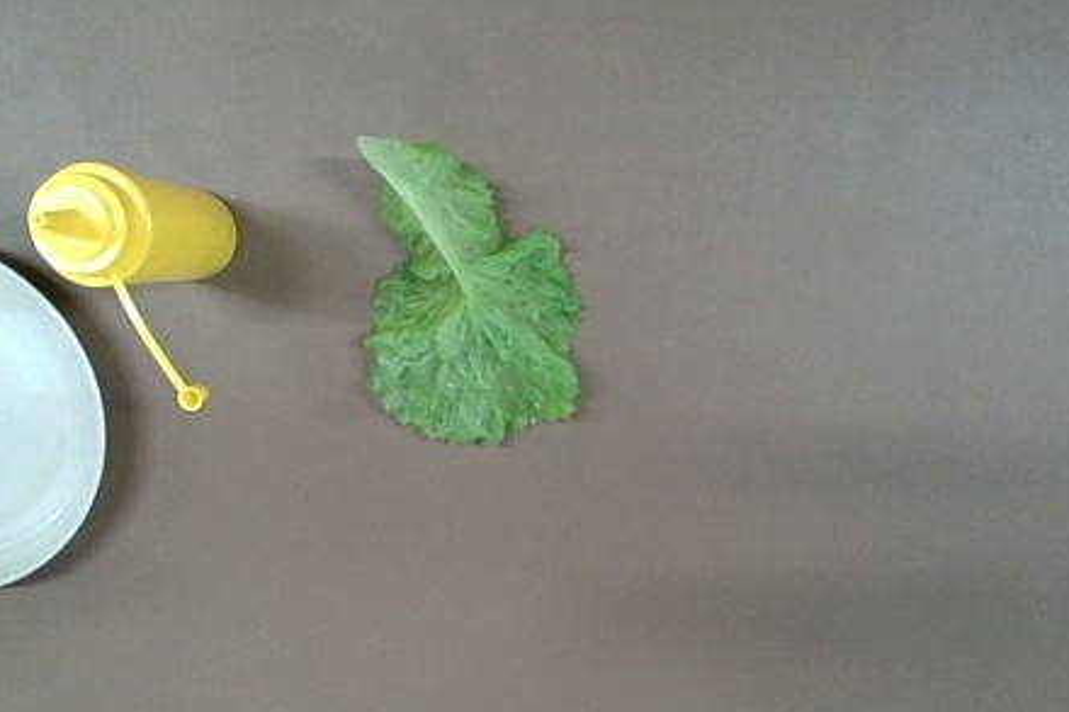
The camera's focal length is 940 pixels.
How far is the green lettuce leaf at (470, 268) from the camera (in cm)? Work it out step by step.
Actual size ≈ 14.4 cm
Endpoints: (466, 167), (477, 444)
Apparent size = √((477 − 466)² + (444 − 167)²) = 277 px
Distance from the camera = focal length × actual size / apparent size = 940 × 14.4 / 277 = 48.9 cm
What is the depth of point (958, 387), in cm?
50.7
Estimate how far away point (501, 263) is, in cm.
47.9
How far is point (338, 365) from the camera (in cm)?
51.5
